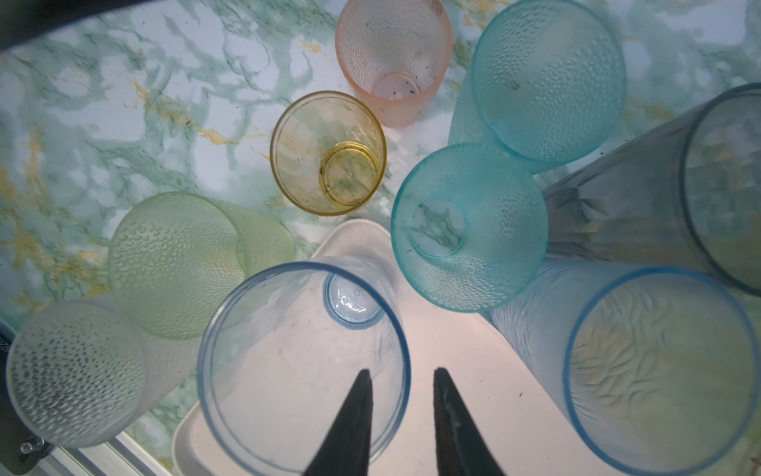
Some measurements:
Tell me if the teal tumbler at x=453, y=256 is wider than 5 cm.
Yep.
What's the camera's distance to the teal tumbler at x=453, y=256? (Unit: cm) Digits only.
23.9
